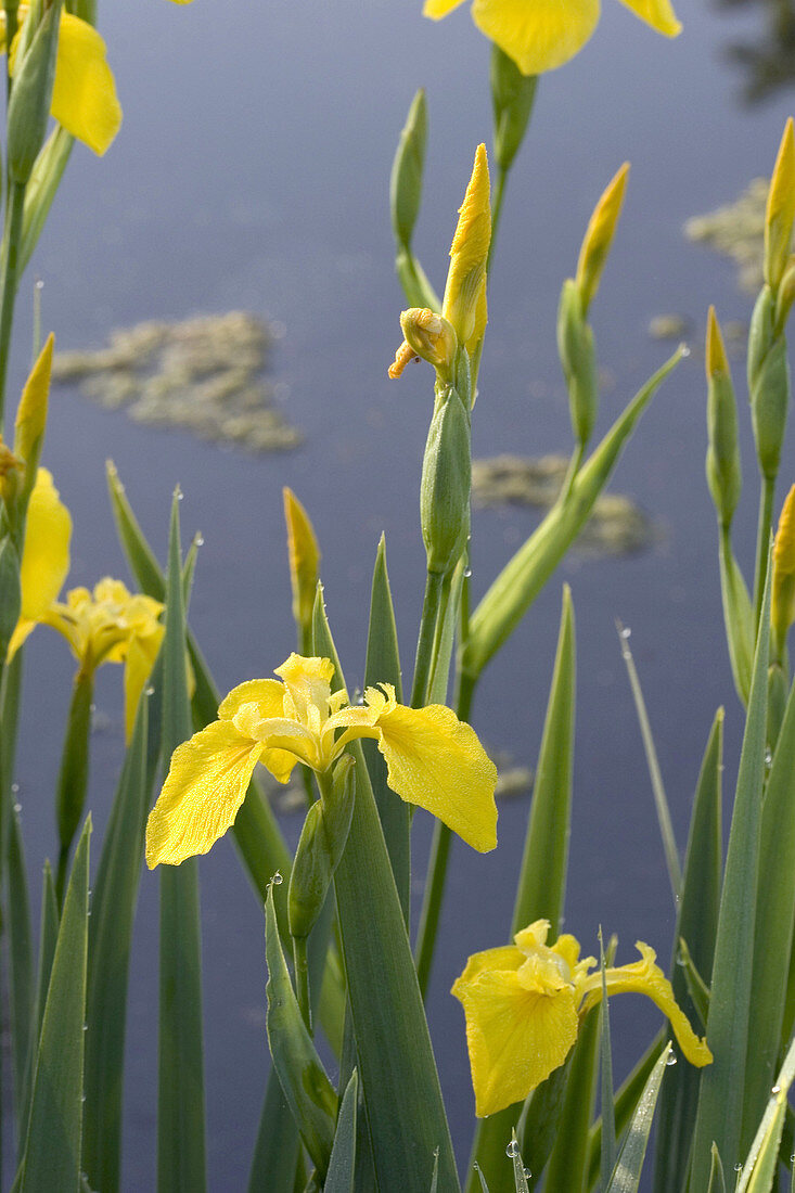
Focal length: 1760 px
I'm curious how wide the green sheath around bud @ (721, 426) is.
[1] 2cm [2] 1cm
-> 2
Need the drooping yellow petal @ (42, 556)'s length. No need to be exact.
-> 6cm.
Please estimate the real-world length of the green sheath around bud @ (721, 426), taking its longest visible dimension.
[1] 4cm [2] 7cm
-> 2
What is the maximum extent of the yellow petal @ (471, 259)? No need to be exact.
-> 4cm.
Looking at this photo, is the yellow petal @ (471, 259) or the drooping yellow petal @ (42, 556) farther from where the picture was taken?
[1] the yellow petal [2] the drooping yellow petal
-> 2
